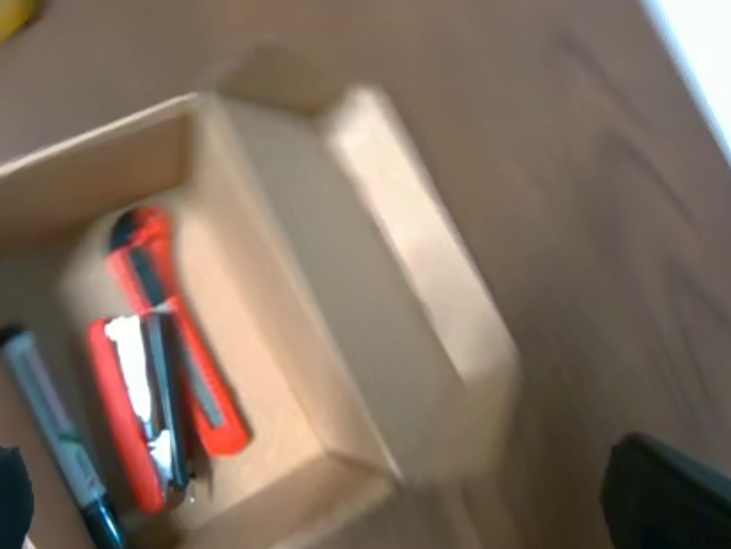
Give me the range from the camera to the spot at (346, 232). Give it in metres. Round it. It's about 0.33 metres away.
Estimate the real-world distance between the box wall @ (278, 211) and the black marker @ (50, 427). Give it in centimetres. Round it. I get 16 centimetres.
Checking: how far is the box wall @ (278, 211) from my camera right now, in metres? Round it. About 0.27 metres.
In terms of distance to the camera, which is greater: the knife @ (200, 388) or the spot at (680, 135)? That's the spot at (680, 135).
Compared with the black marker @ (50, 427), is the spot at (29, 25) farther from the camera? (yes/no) yes
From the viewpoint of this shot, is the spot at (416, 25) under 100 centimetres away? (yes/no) yes
